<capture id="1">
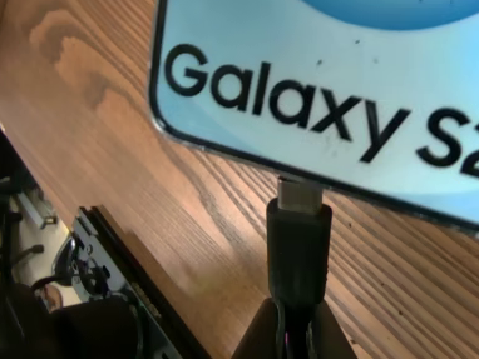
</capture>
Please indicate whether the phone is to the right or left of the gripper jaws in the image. right
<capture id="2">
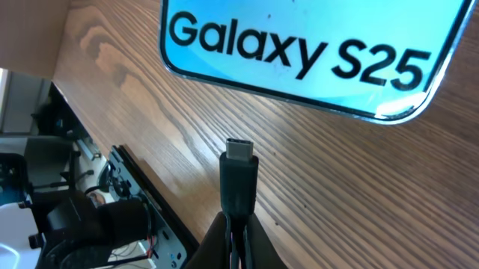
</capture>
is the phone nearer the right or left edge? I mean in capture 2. right
